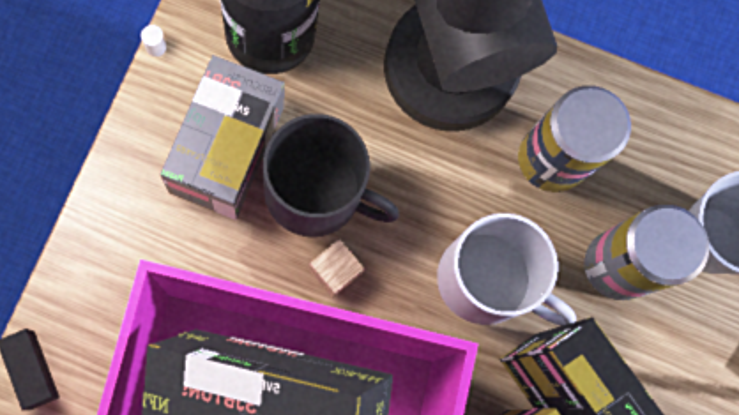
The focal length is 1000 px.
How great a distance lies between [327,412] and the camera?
653 mm

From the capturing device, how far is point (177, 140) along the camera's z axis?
2.817 ft

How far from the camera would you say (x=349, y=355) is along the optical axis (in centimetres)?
90.9

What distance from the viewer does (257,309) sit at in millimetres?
836

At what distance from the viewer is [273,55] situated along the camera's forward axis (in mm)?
908

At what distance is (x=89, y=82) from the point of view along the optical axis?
1726 millimetres

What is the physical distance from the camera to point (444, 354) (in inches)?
32.25
